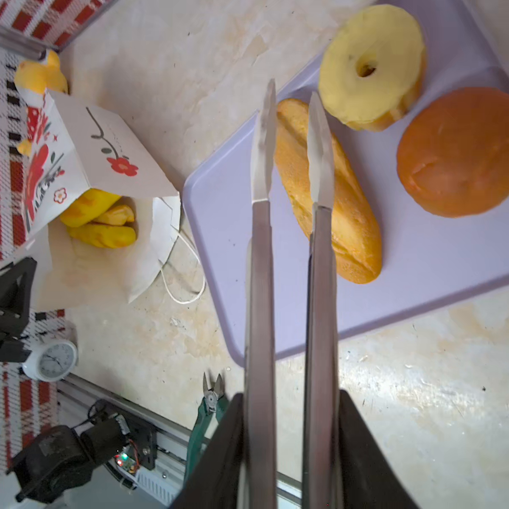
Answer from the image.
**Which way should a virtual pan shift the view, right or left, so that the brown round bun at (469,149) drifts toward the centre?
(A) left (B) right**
(B) right

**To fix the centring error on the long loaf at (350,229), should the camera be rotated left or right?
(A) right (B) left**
(A) right

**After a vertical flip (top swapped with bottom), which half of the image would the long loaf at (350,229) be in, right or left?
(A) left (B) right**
(B) right

